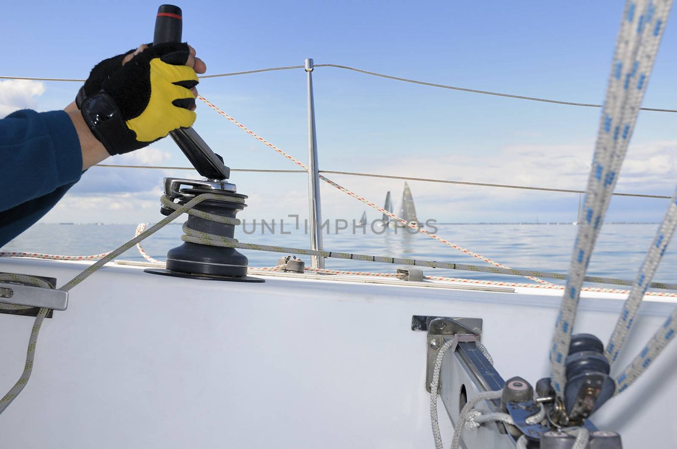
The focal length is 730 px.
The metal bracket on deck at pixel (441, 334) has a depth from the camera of one hundred seven centimetres.
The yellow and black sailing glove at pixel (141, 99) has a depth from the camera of ninety-eight centimetres.
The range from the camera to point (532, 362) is one hundred eight centimetres.
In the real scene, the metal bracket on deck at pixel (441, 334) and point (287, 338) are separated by twenty-three centimetres, point to point.
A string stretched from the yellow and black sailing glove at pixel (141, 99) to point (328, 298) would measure thirty-nine centimetres.
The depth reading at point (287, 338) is one hundred ten centimetres.
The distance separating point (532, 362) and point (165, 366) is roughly fifty-six centimetres.
